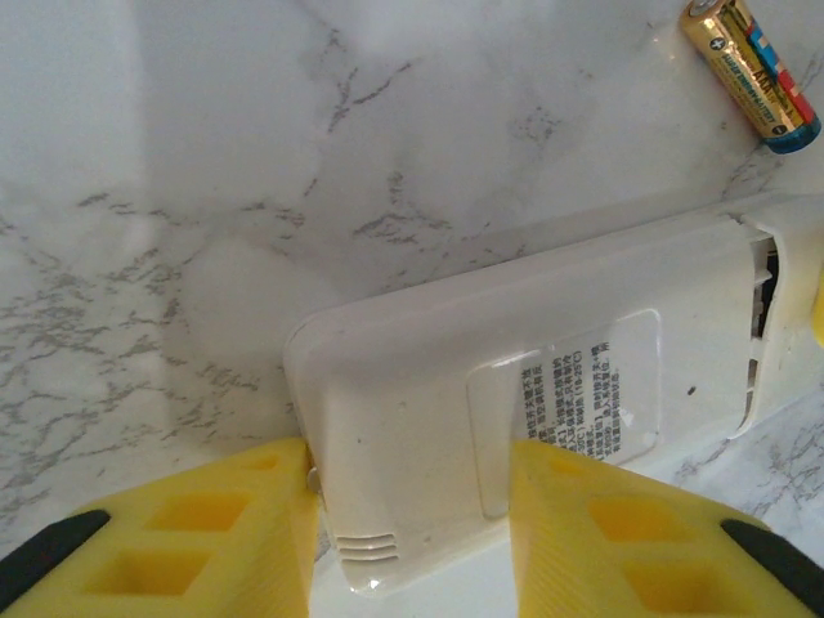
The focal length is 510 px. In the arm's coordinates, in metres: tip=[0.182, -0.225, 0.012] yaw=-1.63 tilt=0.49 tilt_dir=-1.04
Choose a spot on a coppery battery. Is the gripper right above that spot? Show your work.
Coppery battery: at (722, 28)
Going straight down, the gripper lands at: (415, 463)
Gap right in the image ≈ 0.063 m
Gap up in the image ≈ 0.081 m
Image right, in the arm's axes = (cos(yaw), sin(yaw)) = (cos(-1.63), sin(-1.63)) = (-0.059, -0.998)
Image up, in the arm's axes = (-sin(yaw), cos(yaw)) = (0.998, -0.059)
Move = gap right × image right + gap up × image up = 0.063 × (-0.059, -0.998) + 0.081 × (0.998, -0.059) = (0.077, -0.068) m
Goal = tip + move = (0.182, -0.225) + (0.077, -0.068) = (0.259, -0.293) m
Distance to move = √(0.077² + (-0.068)²) = 0.103 m
Lined up (within 0.02 m)? 0.103 ≥ 0.02, so no
